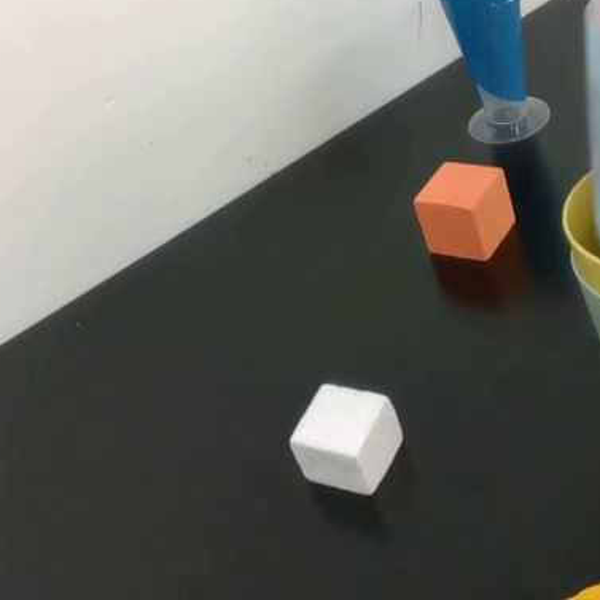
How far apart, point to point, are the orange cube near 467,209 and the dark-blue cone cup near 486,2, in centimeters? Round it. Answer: 13 cm or so.
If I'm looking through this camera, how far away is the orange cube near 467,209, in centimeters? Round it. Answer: Maybe 48 cm.
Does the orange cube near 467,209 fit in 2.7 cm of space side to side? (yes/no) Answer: No.
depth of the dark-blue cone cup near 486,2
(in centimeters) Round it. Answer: Depth: 54 cm.
